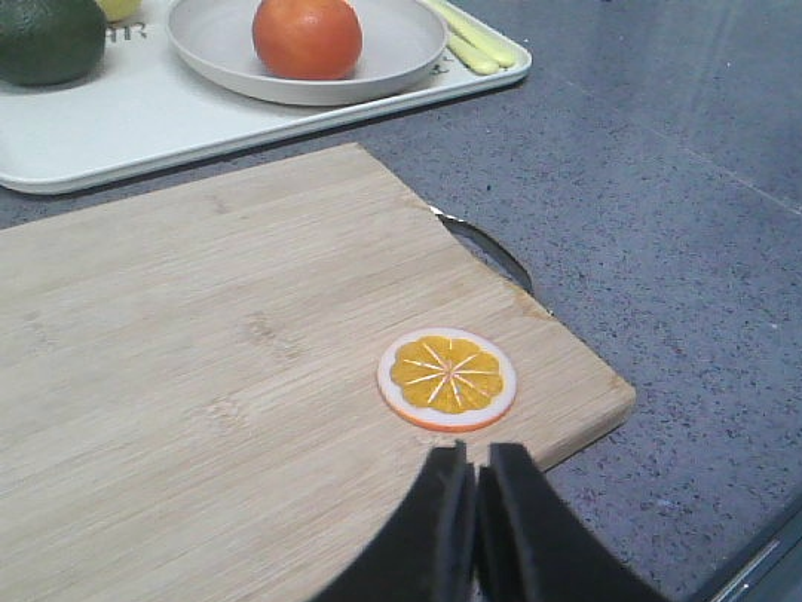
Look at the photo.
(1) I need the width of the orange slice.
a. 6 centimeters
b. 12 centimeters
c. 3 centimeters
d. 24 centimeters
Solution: a
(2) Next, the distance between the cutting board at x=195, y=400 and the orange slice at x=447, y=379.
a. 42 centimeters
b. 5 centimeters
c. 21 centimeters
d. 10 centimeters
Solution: d
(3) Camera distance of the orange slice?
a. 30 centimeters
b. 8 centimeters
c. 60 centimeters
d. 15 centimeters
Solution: a
